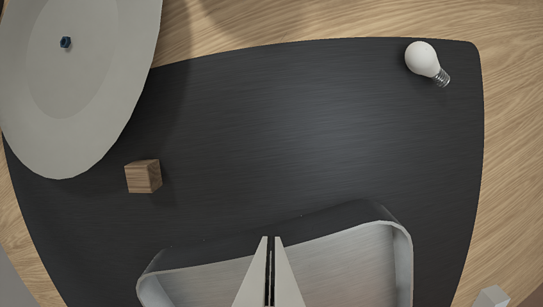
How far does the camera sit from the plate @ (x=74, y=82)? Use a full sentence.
The estimated depth of the plate @ (x=74, y=82) from the camera is 155 mm.
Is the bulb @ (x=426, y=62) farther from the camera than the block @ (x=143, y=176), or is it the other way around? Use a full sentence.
Looking at the bulb @ (x=426, y=62) and the block @ (x=143, y=176), the one further back is the block.
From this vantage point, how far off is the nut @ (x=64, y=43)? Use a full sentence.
The camera is separated from the nut @ (x=64, y=43) by 143 mm.
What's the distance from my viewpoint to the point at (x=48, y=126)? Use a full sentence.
The camera depth at the point at (x=48, y=126) is 160 mm.
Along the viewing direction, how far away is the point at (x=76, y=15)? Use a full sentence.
In camera coordinates, the point at (x=76, y=15) has a depth of 143 mm.
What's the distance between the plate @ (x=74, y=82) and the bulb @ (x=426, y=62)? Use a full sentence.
Taking depth into account, the plate @ (x=74, y=82) and the bulb @ (x=426, y=62) are 264 mm apart.
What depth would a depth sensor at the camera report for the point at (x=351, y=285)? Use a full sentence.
Relative to the camera, the point at (x=351, y=285) sits at a depth of 189 mm.
